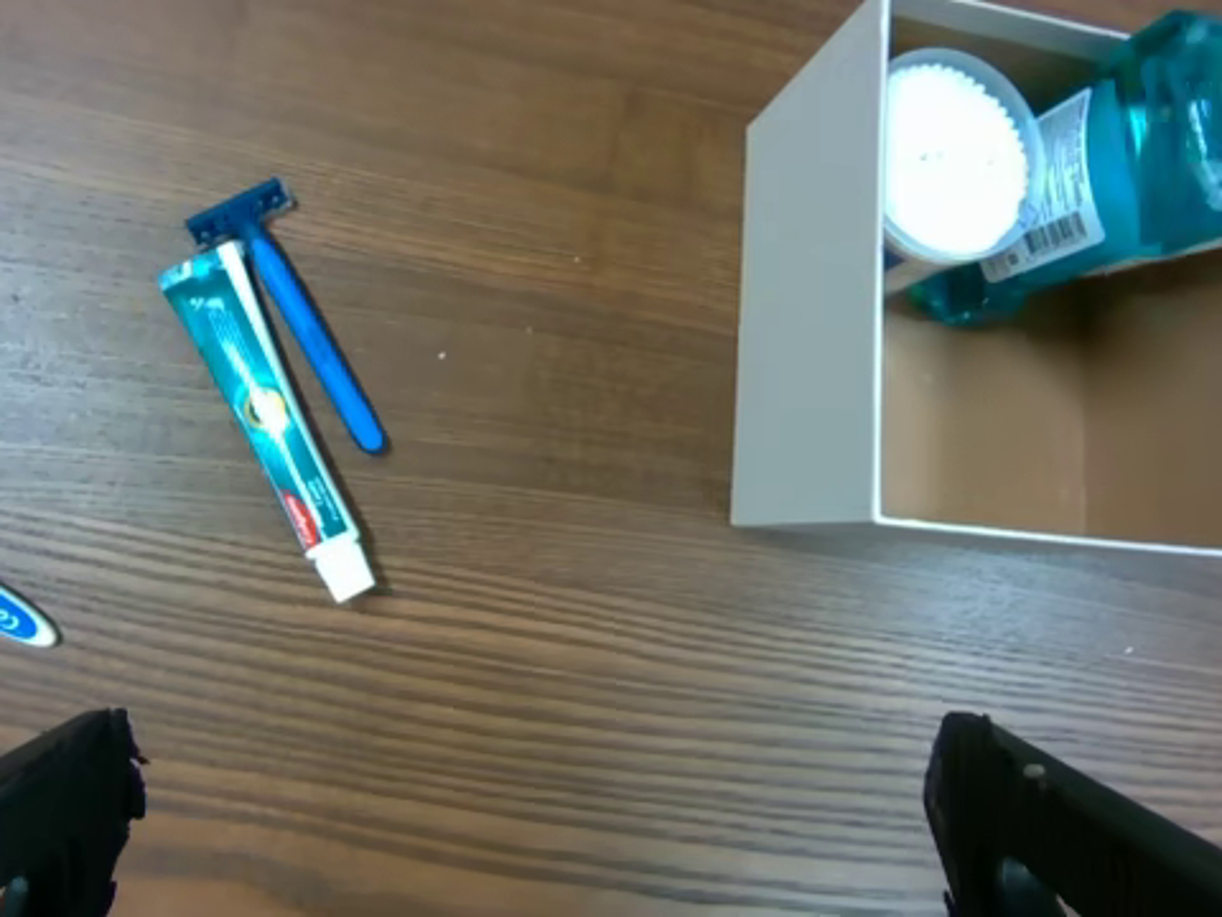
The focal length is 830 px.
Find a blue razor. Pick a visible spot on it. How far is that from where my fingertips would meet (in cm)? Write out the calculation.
Where the fingertips would meet: pixel (525, 753), depth ~ 9.5 cm
Blue razor: pixel (238, 217), depth ~ 32.0 cm
Forward = object depth - fingertip depth = 32.0 - 9.5 = 22.5 cm
Right of the fingertips ~ -11.4 cm
Down from the fingertips ~ -12.8 cm
Straight-line distance = sqrt(forward**2 + right**2 + down**2) = sqrt(22.5**2 + (-11.4)**2 + (-12.8)**2) = 28.3 cm
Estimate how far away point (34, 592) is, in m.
0.299
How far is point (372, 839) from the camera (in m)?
0.315
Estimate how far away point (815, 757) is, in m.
0.353
